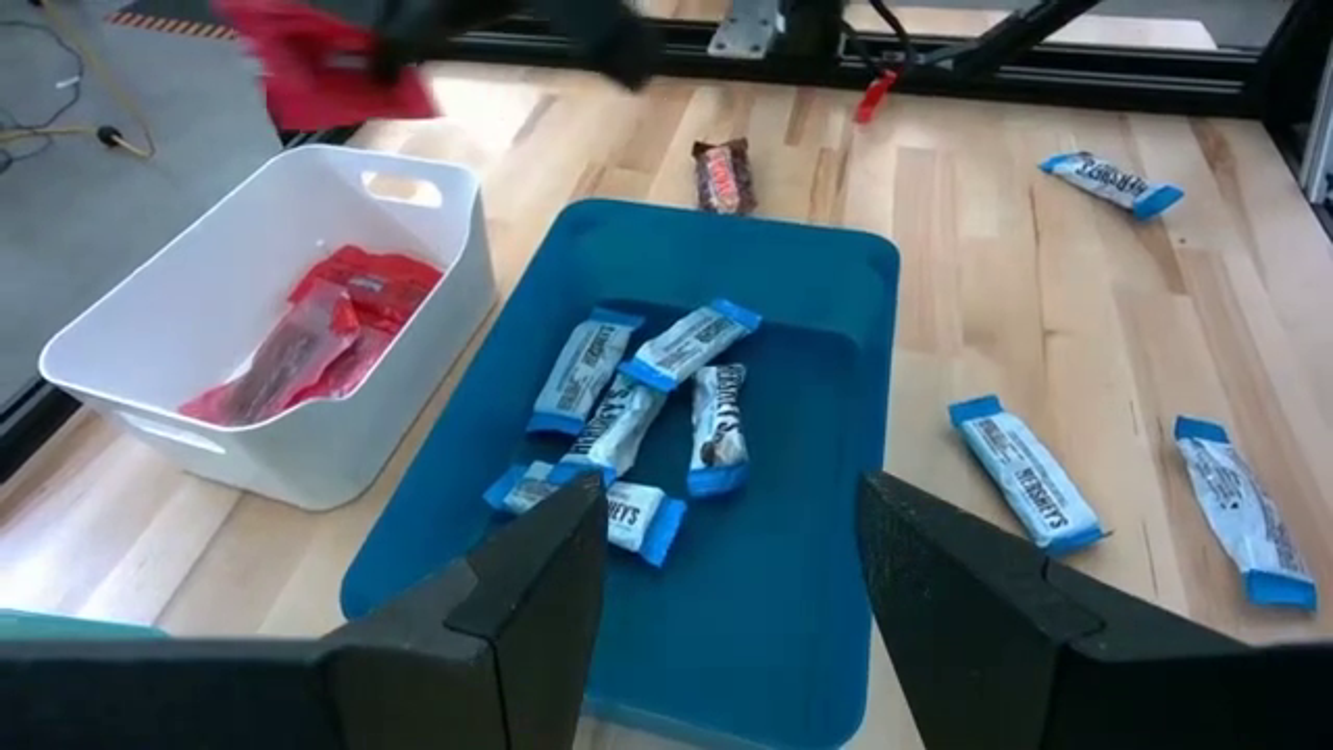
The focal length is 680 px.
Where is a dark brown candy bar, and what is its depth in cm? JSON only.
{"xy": [723, 180], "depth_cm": 47.1}
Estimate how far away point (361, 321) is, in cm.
40.0
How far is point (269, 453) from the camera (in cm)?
28.7
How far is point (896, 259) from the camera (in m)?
0.340
